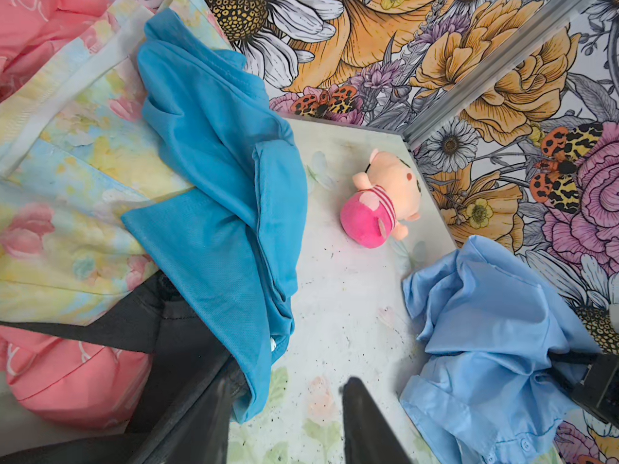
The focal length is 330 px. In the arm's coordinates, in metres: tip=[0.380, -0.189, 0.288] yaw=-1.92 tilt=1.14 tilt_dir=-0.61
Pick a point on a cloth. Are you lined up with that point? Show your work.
Cloth: at (483, 403)
Going straight down, the gripper lands at: (157, 435)
Offset right in the image ≈ 0.389 m
Offset up in the image ≈ 0.036 m
Image right, in the arm's axes = (cos(yaw), sin(yaw)) = (cos(-1.92), sin(-1.92)) = (-0.342, -0.940)
Image up, in the arm's axes = (-sin(yaw), cos(yaw)) = (0.940, -0.342)
Move = offset right × image right + offset up × image up = 0.389 × (-0.342, -0.940) + 0.036 × (0.940, -0.342) = (-0.099, -0.378) m
New position = tip + move = (0.380, -0.189) + (-0.099, -0.378) = (0.281, -0.567) m
Distance to move = √((-0.099)² + (-0.378)²) = 0.391 m
Lined up (within 0.02 m)? 0.391 ≥ 0.02, so no
